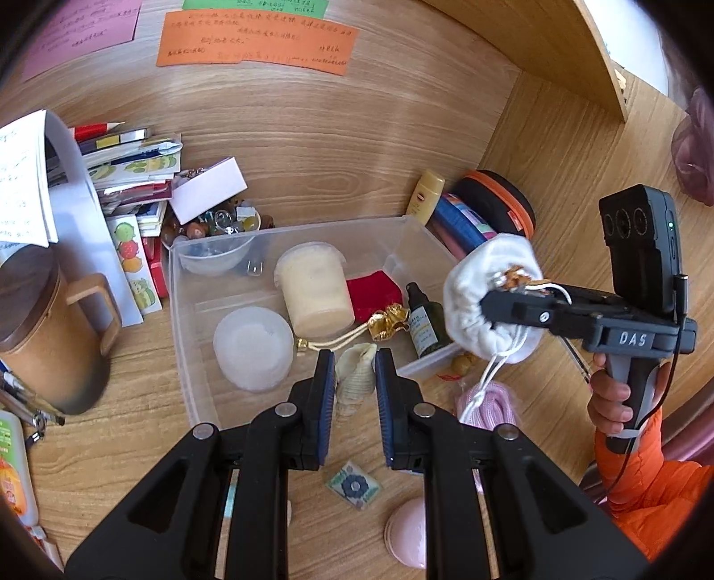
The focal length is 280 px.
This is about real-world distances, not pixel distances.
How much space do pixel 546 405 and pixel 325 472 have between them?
271 mm

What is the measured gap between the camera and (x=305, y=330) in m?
0.215

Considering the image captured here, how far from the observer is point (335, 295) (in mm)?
218

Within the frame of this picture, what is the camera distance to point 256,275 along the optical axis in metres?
0.264

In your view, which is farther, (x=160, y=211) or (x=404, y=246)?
(x=404, y=246)

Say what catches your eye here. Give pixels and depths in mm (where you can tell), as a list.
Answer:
- small white box (207, 189): 205 mm
- clear plastic bin (187, 312)
- pouch (468, 288): 150 mm
- orange note (256, 40)

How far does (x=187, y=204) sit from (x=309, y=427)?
220 mm

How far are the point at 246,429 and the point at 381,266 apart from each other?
0.278m

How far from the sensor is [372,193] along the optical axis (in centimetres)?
40.2

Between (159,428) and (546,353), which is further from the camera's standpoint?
(546,353)

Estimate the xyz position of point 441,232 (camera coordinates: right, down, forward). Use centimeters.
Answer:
(14.1, -9.4, 43.7)

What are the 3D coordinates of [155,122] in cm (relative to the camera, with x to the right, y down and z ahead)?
(-20.1, -16.5, 17.9)

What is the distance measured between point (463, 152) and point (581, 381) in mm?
434

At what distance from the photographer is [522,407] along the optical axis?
0.818 ft

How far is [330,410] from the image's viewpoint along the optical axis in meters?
0.087

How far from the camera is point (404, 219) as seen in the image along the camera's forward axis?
0.301 meters

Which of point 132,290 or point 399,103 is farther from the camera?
point 399,103

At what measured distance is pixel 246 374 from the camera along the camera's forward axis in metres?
0.177
